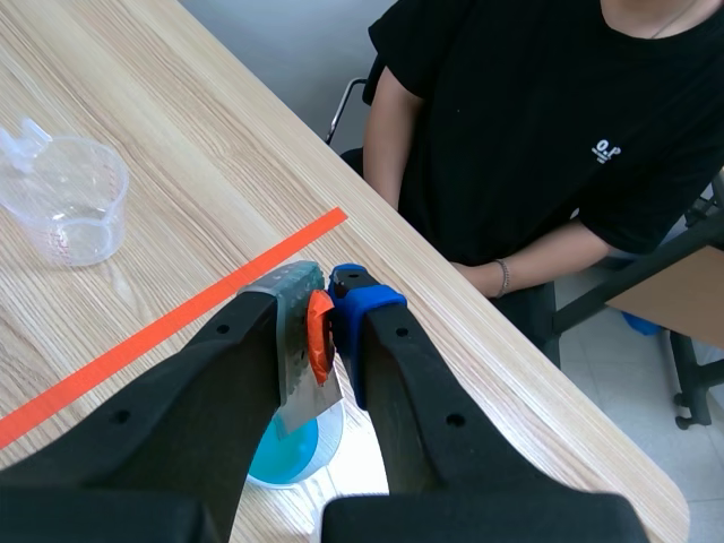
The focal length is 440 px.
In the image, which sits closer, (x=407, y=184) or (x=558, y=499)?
(x=558, y=499)

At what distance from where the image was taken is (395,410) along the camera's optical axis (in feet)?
0.265

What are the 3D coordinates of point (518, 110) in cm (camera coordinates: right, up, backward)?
(20.9, 22.2, -61.4)

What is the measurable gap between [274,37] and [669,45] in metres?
0.679

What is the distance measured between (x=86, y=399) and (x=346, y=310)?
1.156 ft

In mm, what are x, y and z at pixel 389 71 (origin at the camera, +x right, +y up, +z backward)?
(34, 320, -715)

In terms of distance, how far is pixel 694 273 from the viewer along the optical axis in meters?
1.055

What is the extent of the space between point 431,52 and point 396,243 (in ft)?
1.034

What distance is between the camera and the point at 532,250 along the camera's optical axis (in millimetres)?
750

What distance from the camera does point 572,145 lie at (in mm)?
613

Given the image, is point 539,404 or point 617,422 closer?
point 539,404

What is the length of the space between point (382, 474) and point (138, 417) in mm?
393

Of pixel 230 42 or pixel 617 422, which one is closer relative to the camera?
pixel 230 42

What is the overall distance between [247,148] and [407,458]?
53.7 centimetres

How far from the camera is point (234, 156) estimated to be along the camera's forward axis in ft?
1.767

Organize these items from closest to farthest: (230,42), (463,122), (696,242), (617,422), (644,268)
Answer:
(463,122), (230,42), (696,242), (644,268), (617,422)

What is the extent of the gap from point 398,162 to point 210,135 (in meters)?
0.322

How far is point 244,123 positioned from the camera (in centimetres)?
57.2

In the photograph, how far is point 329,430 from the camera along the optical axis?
1.221 ft

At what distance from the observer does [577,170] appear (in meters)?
0.631

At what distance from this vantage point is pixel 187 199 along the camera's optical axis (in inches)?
19.14

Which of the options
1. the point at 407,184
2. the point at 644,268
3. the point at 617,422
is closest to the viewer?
the point at 407,184

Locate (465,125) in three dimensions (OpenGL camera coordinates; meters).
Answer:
(0.144, 0.215, -0.657)
